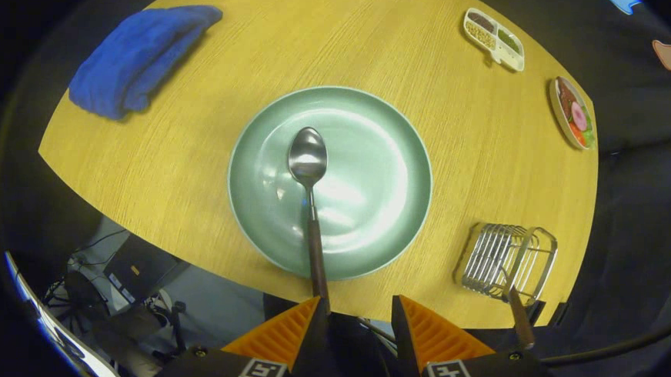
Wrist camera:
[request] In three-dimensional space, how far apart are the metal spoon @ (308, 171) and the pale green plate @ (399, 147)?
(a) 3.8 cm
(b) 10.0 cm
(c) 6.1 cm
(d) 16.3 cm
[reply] (b)
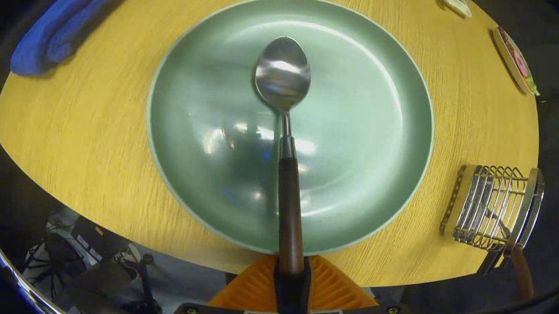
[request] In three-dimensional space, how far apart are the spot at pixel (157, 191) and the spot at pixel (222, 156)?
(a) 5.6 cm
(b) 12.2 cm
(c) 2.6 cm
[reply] (a)
